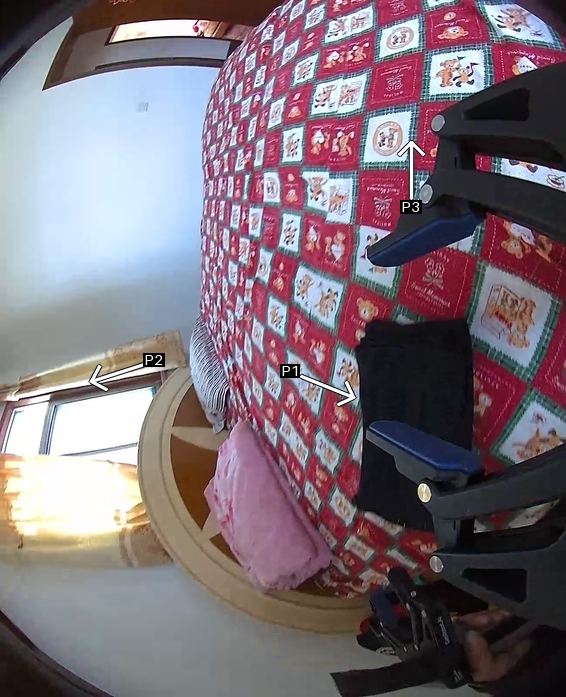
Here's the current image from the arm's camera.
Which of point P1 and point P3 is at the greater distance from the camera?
Point P1.
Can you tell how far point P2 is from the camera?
Approximately 148.5 centimetres.
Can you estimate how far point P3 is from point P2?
Approximately 211.8 centimetres.
